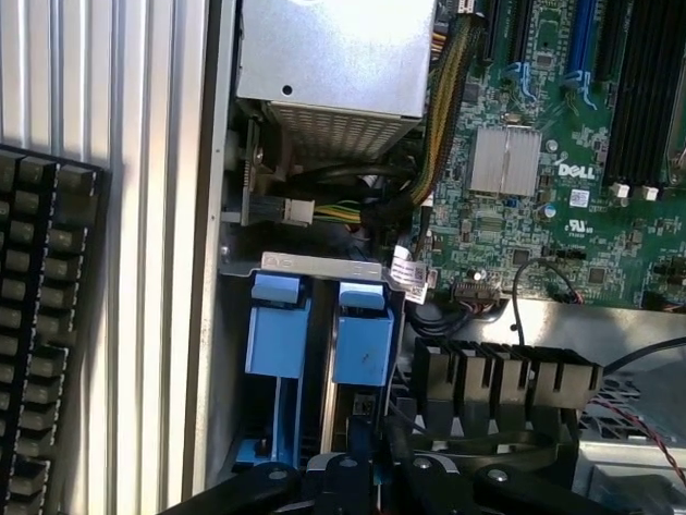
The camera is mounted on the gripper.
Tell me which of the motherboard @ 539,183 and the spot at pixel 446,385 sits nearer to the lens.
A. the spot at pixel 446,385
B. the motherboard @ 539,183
A
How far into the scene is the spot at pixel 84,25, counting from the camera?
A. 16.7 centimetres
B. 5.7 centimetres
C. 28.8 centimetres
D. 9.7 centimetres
C
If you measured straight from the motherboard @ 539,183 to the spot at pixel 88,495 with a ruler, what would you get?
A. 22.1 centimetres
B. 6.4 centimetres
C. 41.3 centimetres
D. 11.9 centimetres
C
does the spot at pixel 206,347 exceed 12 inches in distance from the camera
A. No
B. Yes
A
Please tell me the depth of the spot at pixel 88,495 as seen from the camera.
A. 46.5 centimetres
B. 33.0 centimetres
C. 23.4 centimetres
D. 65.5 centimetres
B
